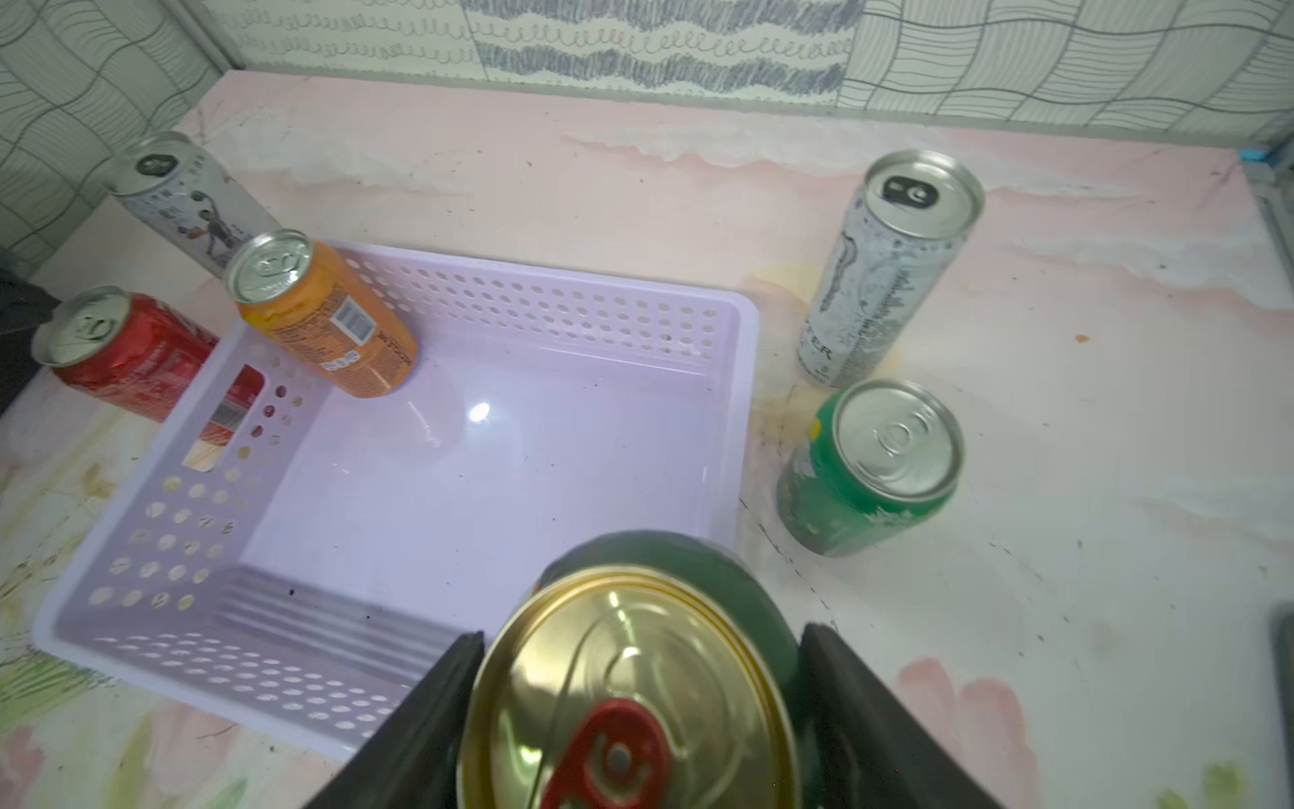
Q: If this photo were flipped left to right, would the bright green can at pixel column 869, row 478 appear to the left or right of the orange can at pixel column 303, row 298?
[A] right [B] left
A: B
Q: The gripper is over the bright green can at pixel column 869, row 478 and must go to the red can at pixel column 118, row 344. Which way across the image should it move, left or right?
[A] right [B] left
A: B
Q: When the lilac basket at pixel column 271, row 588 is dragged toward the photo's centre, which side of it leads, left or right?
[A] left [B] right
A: B
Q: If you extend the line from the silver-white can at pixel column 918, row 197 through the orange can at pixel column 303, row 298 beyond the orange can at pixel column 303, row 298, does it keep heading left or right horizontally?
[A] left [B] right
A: A
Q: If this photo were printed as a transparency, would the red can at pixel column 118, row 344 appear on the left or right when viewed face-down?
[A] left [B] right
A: B
